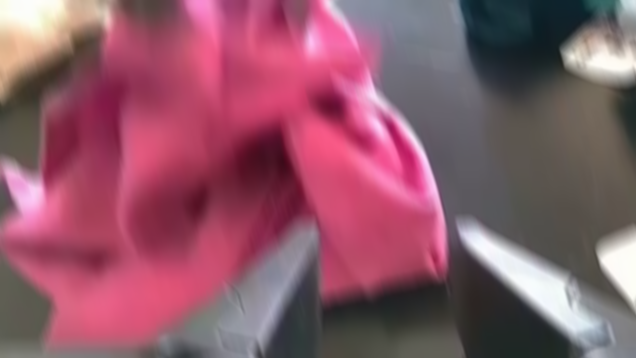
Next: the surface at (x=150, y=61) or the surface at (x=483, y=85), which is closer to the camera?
the surface at (x=150, y=61)
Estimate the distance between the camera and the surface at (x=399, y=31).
29.6 cm
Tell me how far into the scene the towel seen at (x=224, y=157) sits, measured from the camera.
17.3 cm
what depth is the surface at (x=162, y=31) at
16.3 cm
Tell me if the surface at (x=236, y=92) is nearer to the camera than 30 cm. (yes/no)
yes
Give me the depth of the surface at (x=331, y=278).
17.9 cm
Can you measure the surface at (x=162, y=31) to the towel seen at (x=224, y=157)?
4.5 cm
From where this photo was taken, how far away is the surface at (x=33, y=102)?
38.2 cm
